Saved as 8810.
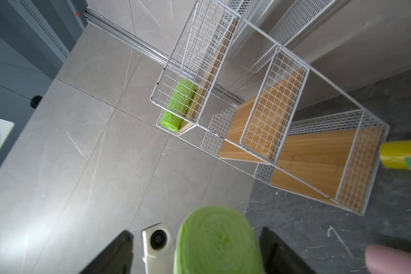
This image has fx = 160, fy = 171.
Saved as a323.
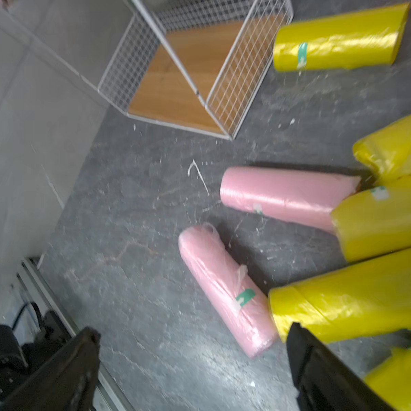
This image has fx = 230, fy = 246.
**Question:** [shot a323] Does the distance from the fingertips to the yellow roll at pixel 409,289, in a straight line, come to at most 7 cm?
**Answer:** No.

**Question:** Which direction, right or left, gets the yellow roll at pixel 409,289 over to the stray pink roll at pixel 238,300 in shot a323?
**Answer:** Left.

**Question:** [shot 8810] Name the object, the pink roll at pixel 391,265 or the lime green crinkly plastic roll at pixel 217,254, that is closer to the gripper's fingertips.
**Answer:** The lime green crinkly plastic roll.

